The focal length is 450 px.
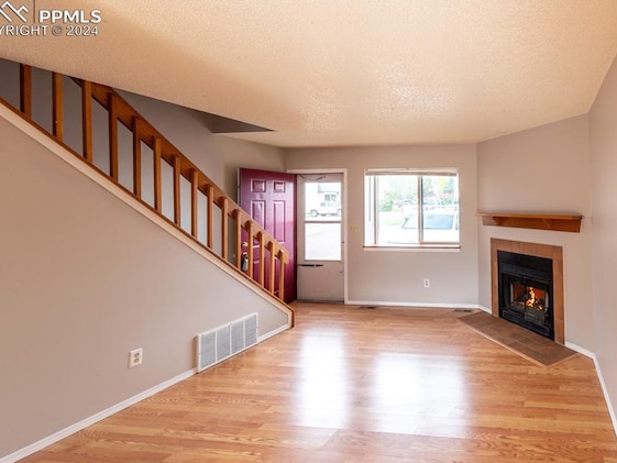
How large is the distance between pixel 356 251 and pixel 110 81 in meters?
4.31

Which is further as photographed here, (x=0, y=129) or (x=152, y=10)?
(x=0, y=129)

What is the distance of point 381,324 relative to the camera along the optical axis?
18.0 feet

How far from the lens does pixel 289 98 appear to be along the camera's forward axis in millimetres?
3598

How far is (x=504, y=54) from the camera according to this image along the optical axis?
2.54 metres

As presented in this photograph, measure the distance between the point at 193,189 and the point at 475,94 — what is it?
2.46 metres

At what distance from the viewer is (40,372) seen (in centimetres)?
266

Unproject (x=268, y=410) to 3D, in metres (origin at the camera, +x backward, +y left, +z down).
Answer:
(-3.17, 0.28, 1.26)

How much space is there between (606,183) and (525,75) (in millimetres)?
919

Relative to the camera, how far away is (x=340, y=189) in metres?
6.71

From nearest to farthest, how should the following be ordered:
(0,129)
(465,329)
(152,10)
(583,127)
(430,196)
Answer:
(152,10), (0,129), (583,127), (465,329), (430,196)

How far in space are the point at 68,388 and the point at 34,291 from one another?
0.66m

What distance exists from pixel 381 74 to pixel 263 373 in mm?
2601

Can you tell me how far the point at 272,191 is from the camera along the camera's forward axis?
6.26 metres

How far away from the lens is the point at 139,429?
2905 mm

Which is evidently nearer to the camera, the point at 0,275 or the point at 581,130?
the point at 0,275

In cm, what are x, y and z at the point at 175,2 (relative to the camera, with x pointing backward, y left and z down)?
(-193, 56, -97)

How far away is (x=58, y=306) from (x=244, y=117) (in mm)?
2363

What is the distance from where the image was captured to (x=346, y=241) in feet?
21.8

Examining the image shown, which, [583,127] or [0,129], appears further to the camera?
[583,127]

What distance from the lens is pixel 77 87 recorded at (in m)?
3.65

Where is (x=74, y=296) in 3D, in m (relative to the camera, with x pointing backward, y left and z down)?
(-2.86, 1.47, 0.41)

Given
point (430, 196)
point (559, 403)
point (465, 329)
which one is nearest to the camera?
point (559, 403)
